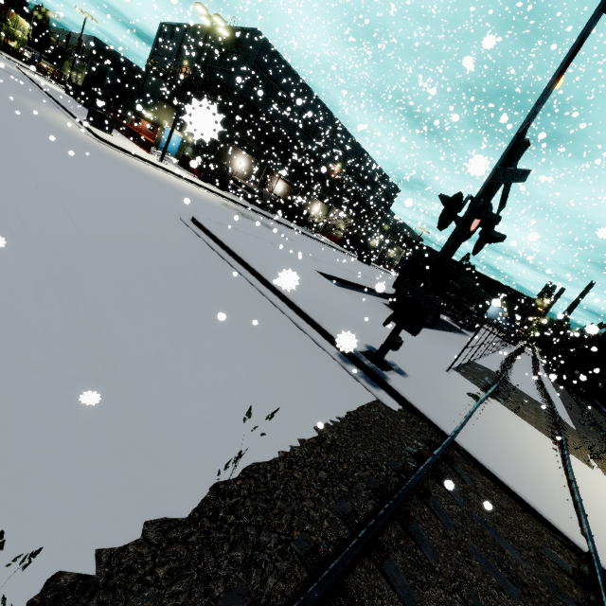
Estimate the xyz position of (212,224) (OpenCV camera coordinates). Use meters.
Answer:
(-3.43, -2.97, 11.51)

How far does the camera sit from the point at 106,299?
14.0 ft

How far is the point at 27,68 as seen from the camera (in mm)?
50812

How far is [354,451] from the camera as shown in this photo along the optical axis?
3924mm

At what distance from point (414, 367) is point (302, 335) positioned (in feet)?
11.1

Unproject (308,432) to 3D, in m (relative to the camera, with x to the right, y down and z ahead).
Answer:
(0.07, 1.67, 3.91)

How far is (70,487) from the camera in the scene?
2098mm

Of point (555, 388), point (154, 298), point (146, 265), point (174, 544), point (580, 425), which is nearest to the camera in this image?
point (174, 544)

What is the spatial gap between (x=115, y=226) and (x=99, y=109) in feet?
115

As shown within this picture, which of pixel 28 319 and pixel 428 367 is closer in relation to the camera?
pixel 28 319

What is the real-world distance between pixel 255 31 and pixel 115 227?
112 ft

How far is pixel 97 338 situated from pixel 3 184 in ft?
16.9

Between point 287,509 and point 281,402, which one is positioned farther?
point 281,402

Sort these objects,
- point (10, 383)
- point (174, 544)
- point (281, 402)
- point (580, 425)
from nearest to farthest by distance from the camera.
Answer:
point (174, 544), point (10, 383), point (281, 402), point (580, 425)

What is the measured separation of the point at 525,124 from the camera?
487 cm

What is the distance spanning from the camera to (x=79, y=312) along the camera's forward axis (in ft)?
12.3

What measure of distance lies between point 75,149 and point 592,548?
730 inches

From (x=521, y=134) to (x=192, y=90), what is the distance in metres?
41.8

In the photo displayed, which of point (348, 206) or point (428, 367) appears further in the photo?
point (348, 206)

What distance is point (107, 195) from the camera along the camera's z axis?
8914 mm

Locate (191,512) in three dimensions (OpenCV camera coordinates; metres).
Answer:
(-0.86, 1.62, 2.34)

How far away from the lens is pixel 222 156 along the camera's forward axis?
34688 mm

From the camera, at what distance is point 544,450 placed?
24.4 feet
